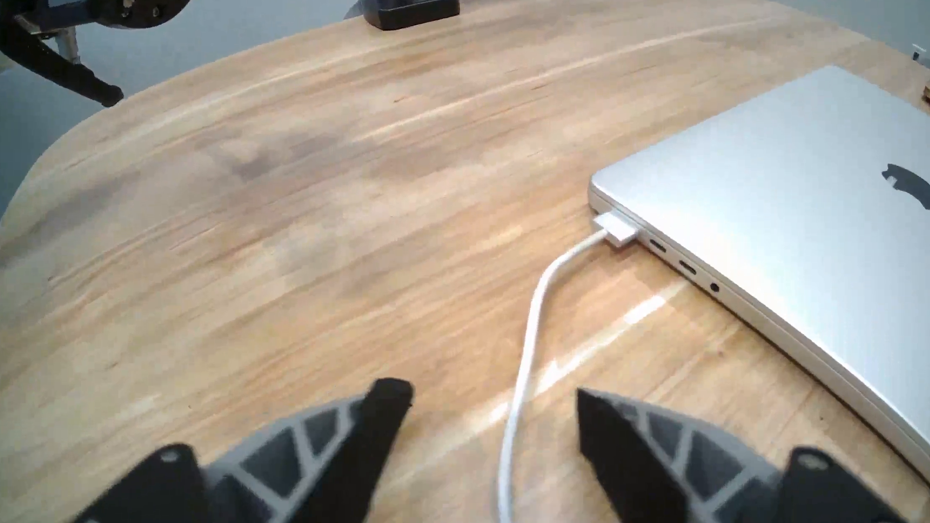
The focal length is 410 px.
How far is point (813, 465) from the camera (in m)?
0.062
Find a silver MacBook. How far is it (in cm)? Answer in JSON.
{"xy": [844, 221], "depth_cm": 16.0}
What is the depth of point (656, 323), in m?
0.149
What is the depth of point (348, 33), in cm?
41.3
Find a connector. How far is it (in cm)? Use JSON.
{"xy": [620, 230], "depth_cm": 16.7}
